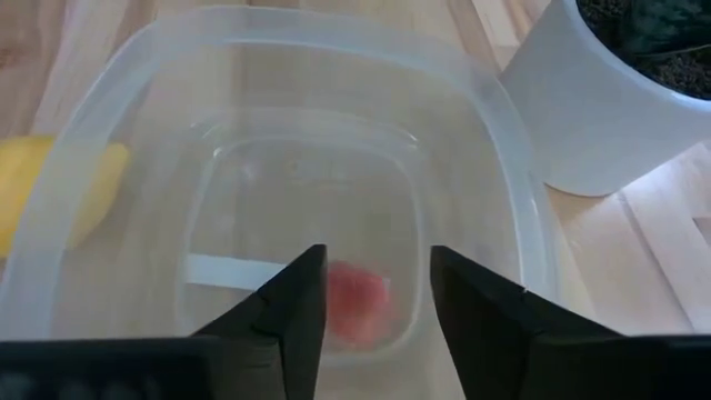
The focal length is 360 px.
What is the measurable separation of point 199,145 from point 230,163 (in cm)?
1.7

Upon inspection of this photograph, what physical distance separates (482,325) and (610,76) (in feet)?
0.426

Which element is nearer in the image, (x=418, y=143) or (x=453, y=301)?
(x=453, y=301)

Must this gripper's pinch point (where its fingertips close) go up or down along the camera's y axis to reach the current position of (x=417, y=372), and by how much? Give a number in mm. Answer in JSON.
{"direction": "down", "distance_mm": 51}

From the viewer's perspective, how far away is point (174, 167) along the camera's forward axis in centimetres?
16.4

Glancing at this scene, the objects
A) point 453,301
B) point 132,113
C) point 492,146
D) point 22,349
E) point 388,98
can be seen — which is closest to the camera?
point 22,349

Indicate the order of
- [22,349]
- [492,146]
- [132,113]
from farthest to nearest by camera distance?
[492,146] > [132,113] > [22,349]

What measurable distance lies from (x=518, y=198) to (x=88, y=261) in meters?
0.176

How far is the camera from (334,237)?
0.165 meters

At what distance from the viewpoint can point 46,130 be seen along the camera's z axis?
0.558ft

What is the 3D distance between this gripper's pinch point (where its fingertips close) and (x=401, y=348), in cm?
5.9

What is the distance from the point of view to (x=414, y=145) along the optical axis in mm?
193

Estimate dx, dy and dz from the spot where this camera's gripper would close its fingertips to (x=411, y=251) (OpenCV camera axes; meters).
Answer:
(0.016, 0.006, 0.058)

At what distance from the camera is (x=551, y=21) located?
0.550ft

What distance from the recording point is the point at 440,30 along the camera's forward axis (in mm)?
251

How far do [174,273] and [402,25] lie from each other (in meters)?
0.210

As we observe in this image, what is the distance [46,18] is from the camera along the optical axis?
0.664 feet

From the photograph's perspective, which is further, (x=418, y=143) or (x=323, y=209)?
(x=418, y=143)

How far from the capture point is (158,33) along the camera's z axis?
0.143 m

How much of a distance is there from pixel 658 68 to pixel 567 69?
3.7 cm

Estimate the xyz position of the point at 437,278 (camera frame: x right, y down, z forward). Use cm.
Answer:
(2.4, 2.3, 10.3)

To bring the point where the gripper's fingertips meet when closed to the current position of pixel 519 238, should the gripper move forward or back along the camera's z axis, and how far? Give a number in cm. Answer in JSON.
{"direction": "forward", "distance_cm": 2.8}

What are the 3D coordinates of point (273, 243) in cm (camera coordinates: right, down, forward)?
(-3.5, 2.0, 16.0)

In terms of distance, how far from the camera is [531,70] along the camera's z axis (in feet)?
0.595

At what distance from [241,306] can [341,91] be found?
139 millimetres

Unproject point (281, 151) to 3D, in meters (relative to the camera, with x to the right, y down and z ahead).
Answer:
(-0.036, -0.024, 0.182)

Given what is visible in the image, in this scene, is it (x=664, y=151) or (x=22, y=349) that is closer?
(x=22, y=349)
